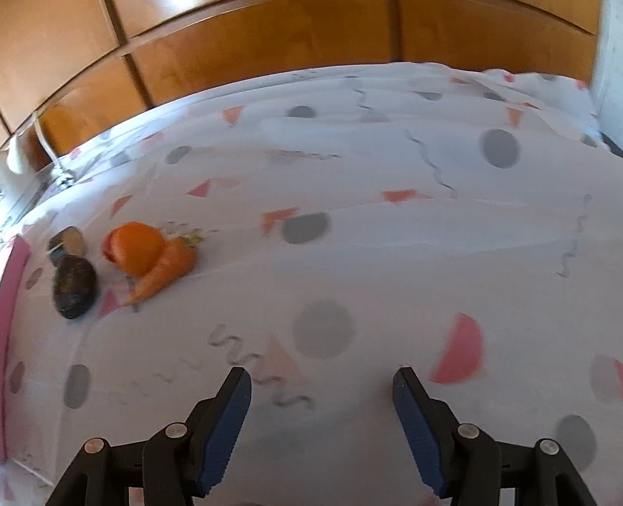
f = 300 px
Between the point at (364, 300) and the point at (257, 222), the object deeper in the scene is the point at (257, 222).
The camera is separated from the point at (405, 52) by 0.34m.
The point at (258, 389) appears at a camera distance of 0.13m.
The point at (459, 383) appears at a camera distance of 0.11m.
